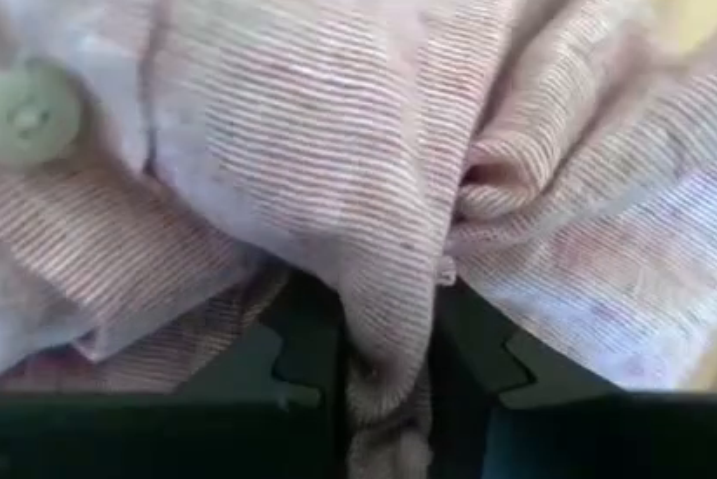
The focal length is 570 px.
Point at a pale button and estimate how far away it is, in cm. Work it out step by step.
Position in the image: (26, 110)
Edge pixels: (11, 68), (40, 164)
Size in pixels = sqrt((40 - 11)**2 + (164 - 68)**2) = 100 px
Real size ~ 1.5 cm
Distance = focal length * real size / size in pixels = 570 * 1.5 / 100 = 8.6 cm
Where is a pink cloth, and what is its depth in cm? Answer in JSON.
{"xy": [284, 89], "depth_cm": 8.2}
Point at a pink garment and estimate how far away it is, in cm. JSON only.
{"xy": [387, 317], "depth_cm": 8.0}
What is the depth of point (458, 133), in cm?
9.1
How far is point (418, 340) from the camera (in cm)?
8.1
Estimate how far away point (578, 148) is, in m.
0.10
